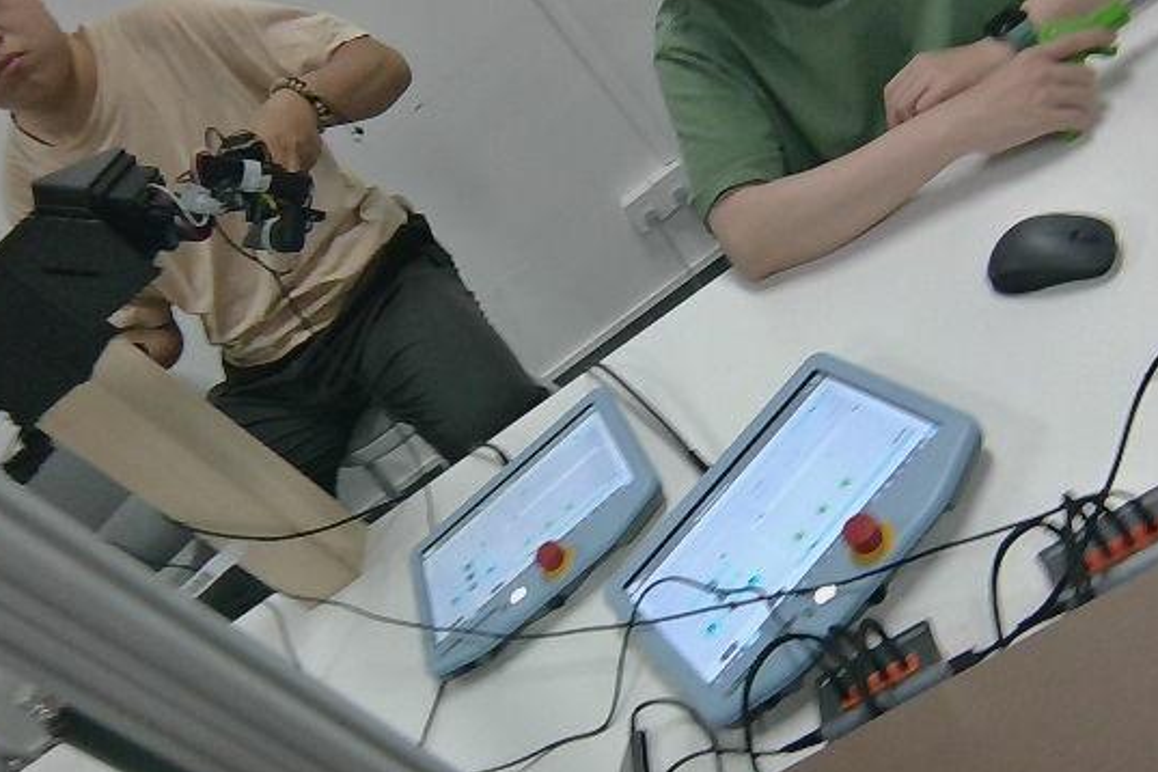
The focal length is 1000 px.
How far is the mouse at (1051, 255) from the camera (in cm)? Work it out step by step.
Actual size ≈ 6.0 cm
Edge pixels: (1042, 216), (1058, 284)
Apparent size = √((1058 − 1042)² + (284 − 216)²) = 70 px
Depth = focal length × actual size / apparent size = 1000 × 6.0 / 70 = 85.7 cm
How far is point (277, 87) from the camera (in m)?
1.327
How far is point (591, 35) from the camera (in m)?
2.184
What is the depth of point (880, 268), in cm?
98.5
